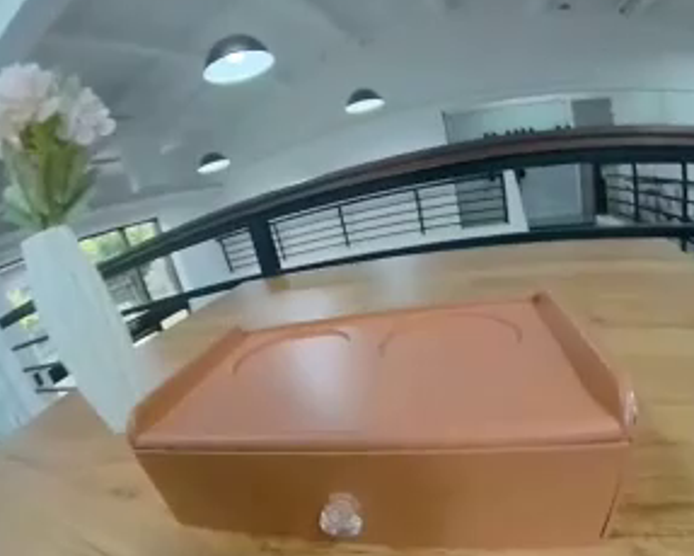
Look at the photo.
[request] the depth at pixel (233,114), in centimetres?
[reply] 588.5 cm
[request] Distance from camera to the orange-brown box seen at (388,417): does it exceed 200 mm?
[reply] no
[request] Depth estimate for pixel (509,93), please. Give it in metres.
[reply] 5.891 m
